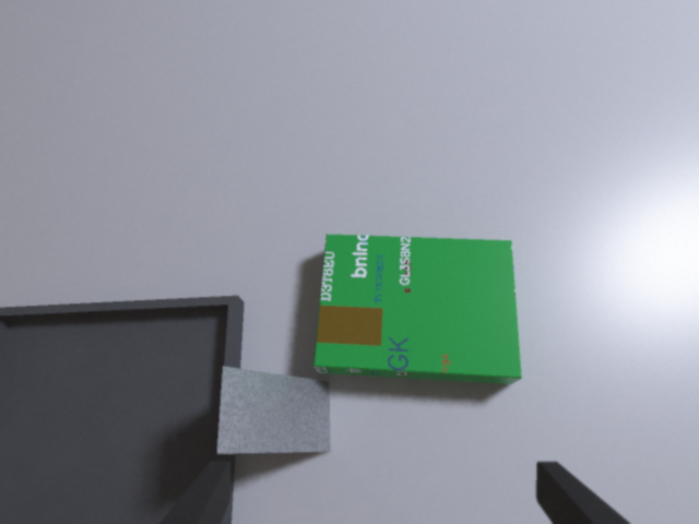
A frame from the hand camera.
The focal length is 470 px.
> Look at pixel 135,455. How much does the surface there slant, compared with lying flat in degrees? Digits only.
0
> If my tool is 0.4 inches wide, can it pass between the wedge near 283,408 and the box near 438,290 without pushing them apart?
nope
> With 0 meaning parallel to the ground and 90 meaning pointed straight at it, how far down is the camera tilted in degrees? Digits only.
67
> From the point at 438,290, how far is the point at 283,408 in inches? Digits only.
4.7
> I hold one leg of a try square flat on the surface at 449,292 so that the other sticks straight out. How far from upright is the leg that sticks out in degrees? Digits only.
0
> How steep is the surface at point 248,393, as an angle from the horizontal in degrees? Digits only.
54
